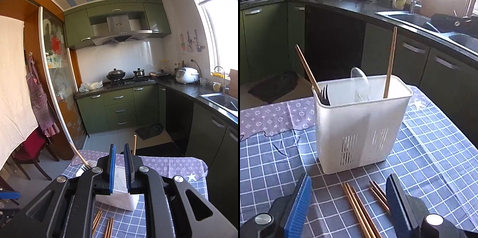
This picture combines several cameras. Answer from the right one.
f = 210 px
What depth does the camera see the white plastic utensil holder at <362, 126> at? Reply in plain English. Roughly 31.3 cm.
how about the point at <311, 1>, is it farther than 200 cm from the camera no
Which is farther from the spot the photo was taken from, the point at <304, 82> or the steel sink at <468, 40>? Reply in plain English. The point at <304, 82> is farther.
From the camera, how far is the table at <469, 178>? Reply in plain English. Looks like 39.9 cm.
The point at <367, 60> vs the point at <349, 173>, which is nearer the lens? Reply in plain English. The point at <349, 173> is in front.
Guess how far the point at <262, 140> is from the lens. Reply in plain English. I'd say 41.1 cm.
I need the actual distance from the point at <445, 3> to the table at <469, 178>, not the on-screen one. Reply in plain English. My estimate is 123.5 cm.
